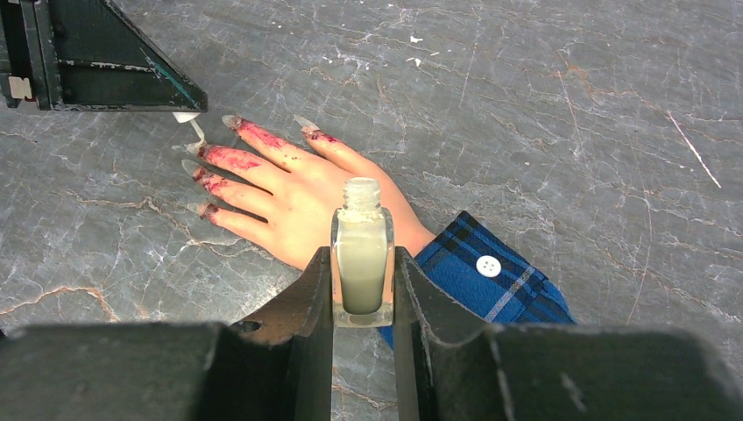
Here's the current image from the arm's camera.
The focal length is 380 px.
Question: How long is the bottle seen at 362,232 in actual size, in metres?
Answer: Around 0.050 m

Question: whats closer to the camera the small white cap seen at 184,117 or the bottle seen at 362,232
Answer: The bottle

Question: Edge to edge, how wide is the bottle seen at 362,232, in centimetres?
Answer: Around 1.9 cm

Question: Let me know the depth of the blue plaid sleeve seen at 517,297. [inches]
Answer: Around 7.3 in

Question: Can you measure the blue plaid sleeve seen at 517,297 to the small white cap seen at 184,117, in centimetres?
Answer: Around 22.9 cm

